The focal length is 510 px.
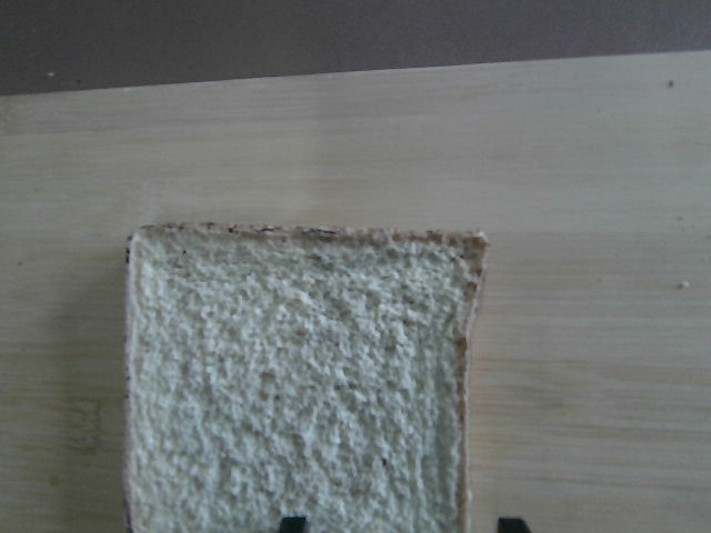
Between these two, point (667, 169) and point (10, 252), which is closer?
point (667, 169)

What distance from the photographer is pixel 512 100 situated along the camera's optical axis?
16.4 centimetres

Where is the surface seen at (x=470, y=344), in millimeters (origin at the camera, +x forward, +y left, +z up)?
(159, -35, -25)

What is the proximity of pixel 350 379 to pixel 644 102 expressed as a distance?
125 millimetres

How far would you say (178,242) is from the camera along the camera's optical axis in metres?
0.171

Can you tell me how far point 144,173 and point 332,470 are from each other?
0.121 meters

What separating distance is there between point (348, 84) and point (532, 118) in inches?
2.42

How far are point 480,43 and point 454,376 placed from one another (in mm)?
111

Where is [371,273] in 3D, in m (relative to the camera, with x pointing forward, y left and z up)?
(0.161, -0.005, -0.003)

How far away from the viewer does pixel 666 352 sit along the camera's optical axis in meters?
0.150

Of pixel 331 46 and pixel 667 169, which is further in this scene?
pixel 331 46

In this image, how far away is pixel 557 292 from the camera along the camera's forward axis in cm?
15.7

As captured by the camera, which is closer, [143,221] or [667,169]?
[667,169]

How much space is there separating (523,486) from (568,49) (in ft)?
0.459

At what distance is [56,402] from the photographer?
18.4 centimetres

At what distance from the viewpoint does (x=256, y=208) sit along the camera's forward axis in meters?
0.176

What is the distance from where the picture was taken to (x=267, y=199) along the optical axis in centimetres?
17.5

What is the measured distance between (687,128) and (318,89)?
0.116 metres

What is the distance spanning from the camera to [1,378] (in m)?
0.188

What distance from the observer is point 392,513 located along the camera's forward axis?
0.157m

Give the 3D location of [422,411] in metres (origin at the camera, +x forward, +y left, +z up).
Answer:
(0.158, -0.020, -0.045)
